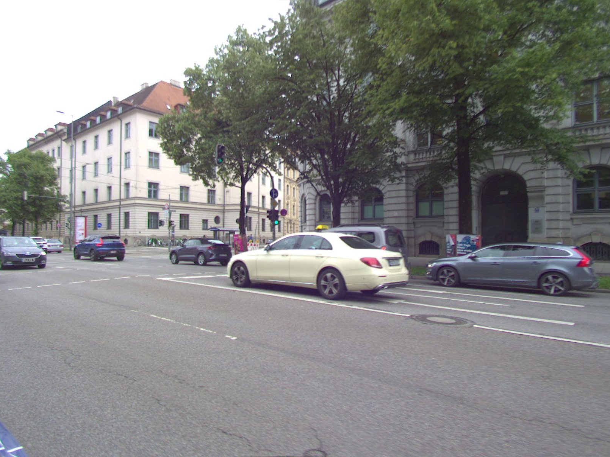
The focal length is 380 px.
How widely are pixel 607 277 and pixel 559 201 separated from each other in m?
12.6

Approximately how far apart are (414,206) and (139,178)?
38851 mm

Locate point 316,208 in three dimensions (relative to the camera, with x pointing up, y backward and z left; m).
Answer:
(1.60, -31.33, -0.89)

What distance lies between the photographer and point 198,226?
57625 mm

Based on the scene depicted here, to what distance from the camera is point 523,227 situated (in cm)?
2253

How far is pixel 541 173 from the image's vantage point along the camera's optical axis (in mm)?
20924

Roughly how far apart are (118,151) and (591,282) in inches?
2214

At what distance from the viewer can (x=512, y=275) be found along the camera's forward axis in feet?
36.5

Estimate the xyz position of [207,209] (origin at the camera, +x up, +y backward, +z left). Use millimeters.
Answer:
(2868, -59203, 15278)

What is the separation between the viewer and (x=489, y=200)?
23.6m

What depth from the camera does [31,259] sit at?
16.6 metres

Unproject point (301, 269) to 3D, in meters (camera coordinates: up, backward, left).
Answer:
(-0.90, -8.61, 0.09)

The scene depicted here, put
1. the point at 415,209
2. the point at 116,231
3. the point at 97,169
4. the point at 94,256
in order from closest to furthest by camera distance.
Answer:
the point at 94,256
the point at 415,209
the point at 116,231
the point at 97,169

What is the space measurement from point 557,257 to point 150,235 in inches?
1953

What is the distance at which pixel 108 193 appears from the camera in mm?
55760

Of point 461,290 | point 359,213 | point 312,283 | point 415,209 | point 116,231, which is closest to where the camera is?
point 312,283

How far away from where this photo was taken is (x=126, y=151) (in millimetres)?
51735

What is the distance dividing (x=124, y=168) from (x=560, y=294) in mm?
53566

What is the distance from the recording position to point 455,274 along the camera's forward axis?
12.2 m

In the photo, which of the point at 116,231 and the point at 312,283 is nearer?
the point at 312,283

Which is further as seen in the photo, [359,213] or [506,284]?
[359,213]

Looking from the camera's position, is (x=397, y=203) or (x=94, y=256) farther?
(x=397, y=203)

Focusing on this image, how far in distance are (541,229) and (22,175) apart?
5696cm
